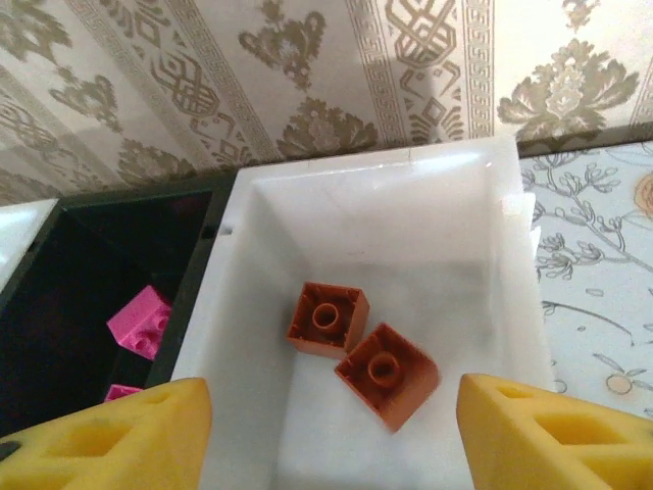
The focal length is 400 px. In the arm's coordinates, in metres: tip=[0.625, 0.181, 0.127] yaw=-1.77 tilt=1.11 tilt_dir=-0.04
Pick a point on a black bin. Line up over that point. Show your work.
Black bin: pixel (61, 255)
Spot straight below the gripper: (407, 462)
Error right in the picture: about -0.166 m
Error up in the picture: about 0.100 m
Picture right, in the arm's axes = (cos(yaw), sin(yaw)) = (cos(-1.77), sin(-1.77)) = (-0.198, -0.980)
Picture up, in the arm's axes = (-sin(yaw), cos(yaw)) = (0.980, -0.198)
Move = error right * picture right + error up * picture up = -0.166 * (-0.198, -0.980) + 0.100 * (0.980, -0.198) = (0.131, 0.143) m
Goal = tip + move = (0.625, 0.181) + (0.131, 0.143) = (0.756, 0.324) m
Distance to move = sqrt(0.131^2 + 0.143^2) = 0.194 m
Lined up already (within 0.02 m)? 0.194 >= 0.02, so no
